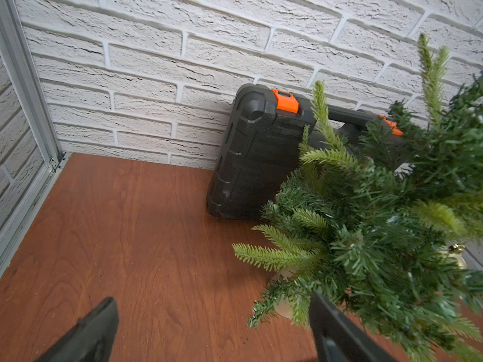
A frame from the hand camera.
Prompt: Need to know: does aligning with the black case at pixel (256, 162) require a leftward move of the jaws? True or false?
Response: false

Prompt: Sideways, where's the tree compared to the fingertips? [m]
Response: right 0.167 m

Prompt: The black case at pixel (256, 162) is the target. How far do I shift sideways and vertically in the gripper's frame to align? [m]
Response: right 0.074 m, down 0.040 m

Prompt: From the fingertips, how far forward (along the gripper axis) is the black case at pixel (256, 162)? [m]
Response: 0.279 m

